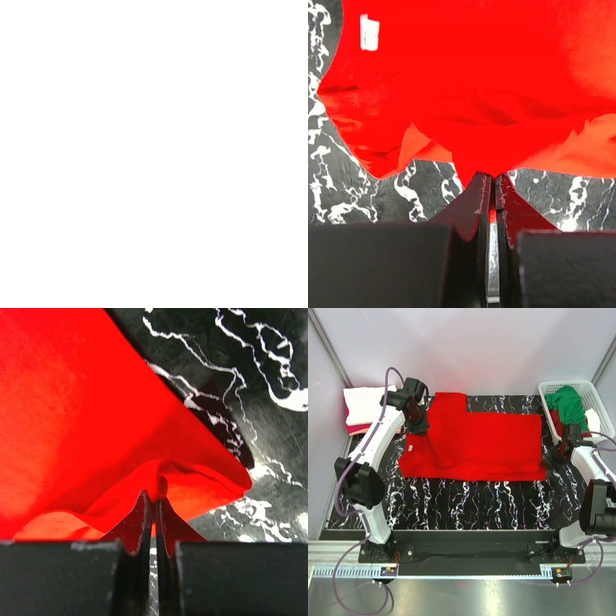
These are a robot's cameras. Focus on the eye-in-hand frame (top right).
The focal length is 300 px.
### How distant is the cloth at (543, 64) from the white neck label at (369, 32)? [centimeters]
16.7cm

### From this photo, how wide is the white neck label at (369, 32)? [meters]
0.015m

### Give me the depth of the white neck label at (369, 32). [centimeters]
25.2cm

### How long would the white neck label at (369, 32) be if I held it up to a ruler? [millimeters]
26mm

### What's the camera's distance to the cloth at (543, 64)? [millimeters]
307mm

